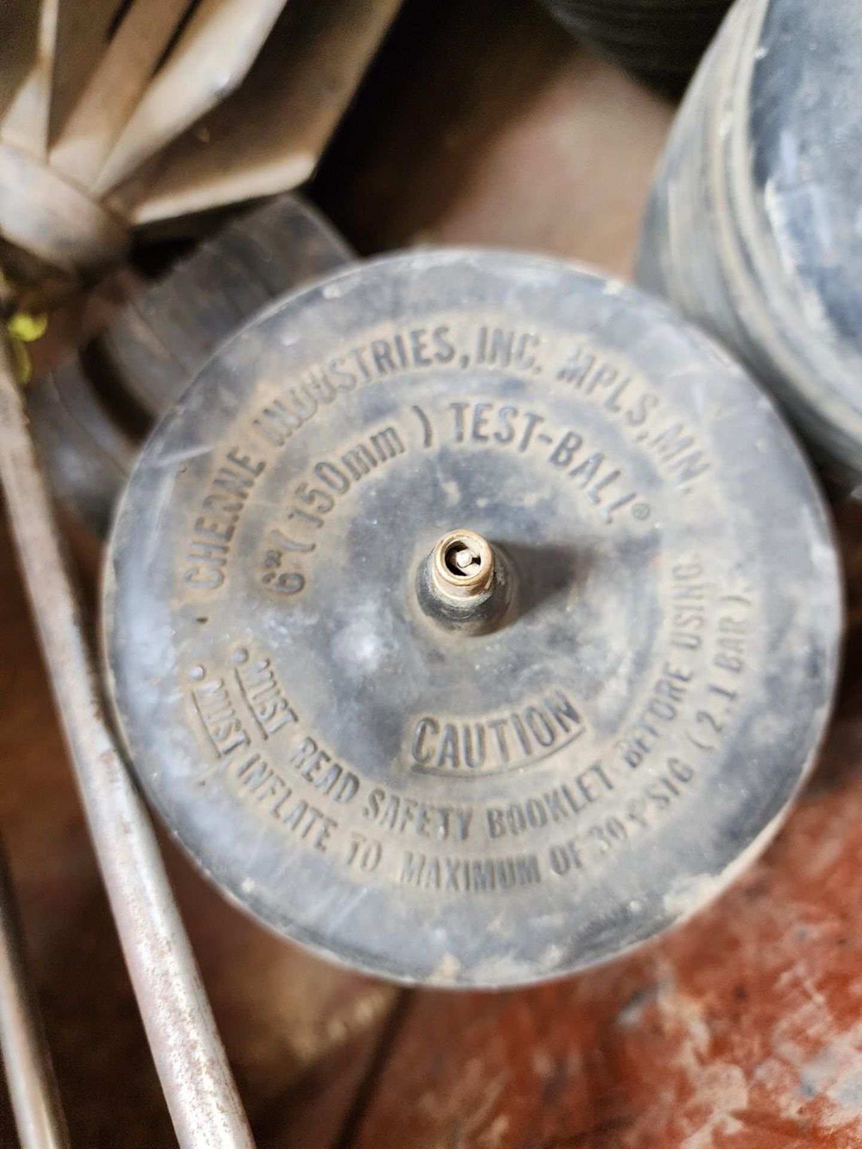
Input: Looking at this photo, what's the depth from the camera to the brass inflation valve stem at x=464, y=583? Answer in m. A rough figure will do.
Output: 0.22 meters
